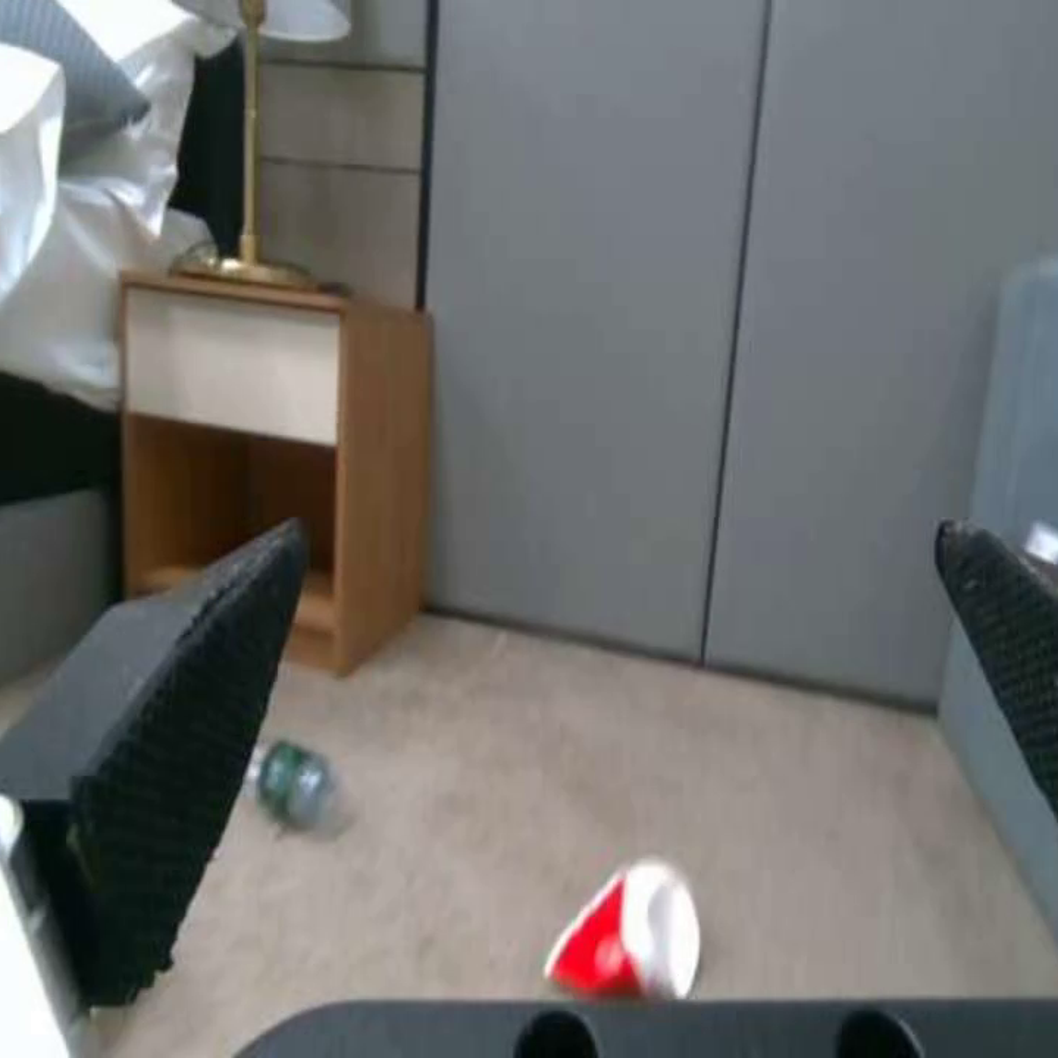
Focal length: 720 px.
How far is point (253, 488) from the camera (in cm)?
137.0
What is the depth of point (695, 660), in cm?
130.8
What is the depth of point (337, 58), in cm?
125.3
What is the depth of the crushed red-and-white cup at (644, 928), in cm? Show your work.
Actual size ≈ 12.1 cm
Endpoints: (570, 925), (699, 931)
Apparent size = sqrt((699 - 570)^2 + (931 - 925)^2) = 129 px
Distance = focal length * actual size / apparent size = 720 * 12.1 / 129 = 67.5 cm
